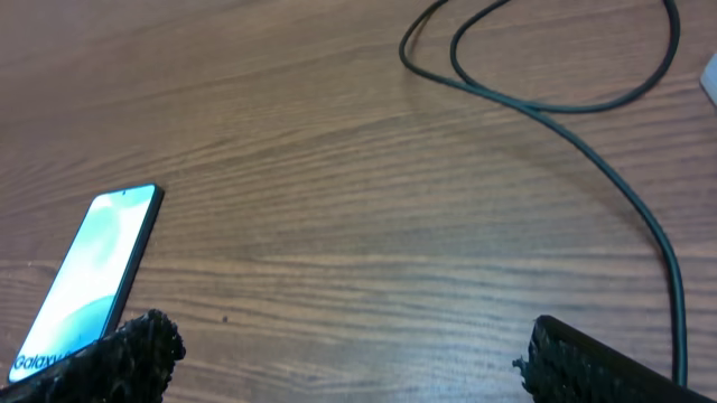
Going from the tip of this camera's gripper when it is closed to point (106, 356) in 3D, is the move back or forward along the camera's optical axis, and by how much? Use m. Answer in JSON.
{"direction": "back", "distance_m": 0.026}

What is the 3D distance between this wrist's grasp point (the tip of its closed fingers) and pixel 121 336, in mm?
53

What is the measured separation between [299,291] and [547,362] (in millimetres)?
167

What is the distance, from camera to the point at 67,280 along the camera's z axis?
0.289 m

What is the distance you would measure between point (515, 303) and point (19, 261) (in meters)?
0.420

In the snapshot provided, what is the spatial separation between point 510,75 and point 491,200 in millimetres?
115

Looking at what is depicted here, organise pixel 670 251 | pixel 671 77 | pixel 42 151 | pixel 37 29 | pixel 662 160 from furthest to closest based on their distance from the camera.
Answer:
pixel 37 29
pixel 42 151
pixel 671 77
pixel 662 160
pixel 670 251

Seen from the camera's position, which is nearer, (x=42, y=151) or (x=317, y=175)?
(x=317, y=175)

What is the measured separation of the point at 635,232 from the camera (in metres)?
0.192

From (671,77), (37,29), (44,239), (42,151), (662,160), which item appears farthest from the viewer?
(37,29)

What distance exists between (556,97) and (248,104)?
0.888 feet

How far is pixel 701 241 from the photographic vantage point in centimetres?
18.1

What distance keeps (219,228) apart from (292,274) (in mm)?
82

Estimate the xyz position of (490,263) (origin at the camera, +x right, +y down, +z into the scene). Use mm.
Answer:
(77, 36, 206)

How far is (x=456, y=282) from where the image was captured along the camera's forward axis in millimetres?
206

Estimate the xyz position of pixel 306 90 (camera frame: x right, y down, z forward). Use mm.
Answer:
(-46, -104, 345)

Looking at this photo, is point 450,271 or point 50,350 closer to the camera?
point 450,271

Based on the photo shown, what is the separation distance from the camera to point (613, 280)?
183 mm

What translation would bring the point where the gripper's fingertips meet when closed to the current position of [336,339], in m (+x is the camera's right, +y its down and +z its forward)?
(-0.011, 0.046, 0.114)

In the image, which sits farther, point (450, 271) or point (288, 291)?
point (288, 291)

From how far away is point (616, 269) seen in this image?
0.607ft

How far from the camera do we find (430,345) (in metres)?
0.192

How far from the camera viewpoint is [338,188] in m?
0.268

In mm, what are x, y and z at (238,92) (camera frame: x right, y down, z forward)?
(-122, -112, 377)

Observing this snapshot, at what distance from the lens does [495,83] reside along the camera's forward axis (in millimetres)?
278

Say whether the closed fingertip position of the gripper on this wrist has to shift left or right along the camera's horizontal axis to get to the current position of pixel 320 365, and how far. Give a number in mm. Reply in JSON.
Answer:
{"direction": "left", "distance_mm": 19}
